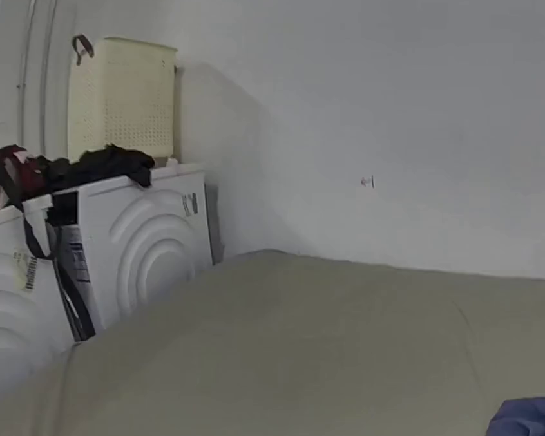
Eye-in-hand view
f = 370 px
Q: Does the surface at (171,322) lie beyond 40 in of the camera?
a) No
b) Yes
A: a) No
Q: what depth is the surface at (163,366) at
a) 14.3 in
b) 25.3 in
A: b) 25.3 in
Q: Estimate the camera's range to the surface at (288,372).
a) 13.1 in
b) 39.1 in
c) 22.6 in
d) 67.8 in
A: c) 22.6 in
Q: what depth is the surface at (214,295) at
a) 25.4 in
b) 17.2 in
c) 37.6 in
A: c) 37.6 in
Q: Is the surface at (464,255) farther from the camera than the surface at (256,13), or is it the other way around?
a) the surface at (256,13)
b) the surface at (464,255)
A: a) the surface at (256,13)
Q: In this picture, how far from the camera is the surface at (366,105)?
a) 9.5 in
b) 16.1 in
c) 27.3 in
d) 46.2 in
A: d) 46.2 in
